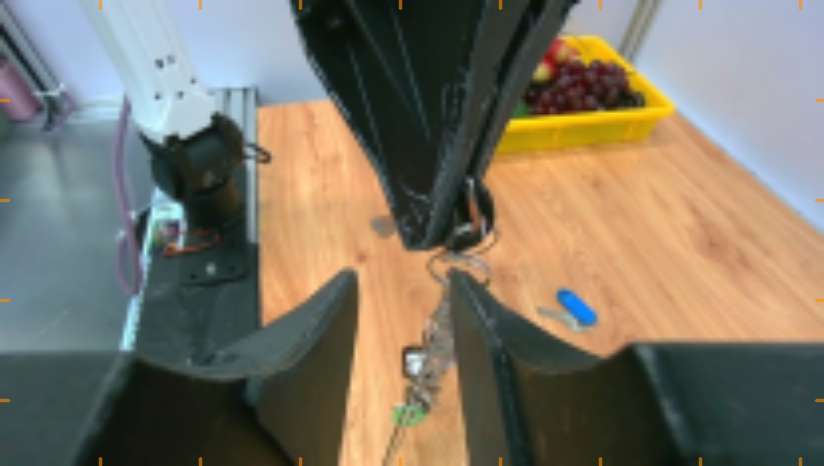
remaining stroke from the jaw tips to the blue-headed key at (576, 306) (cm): 14.1
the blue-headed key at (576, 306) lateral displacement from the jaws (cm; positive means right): 18.6
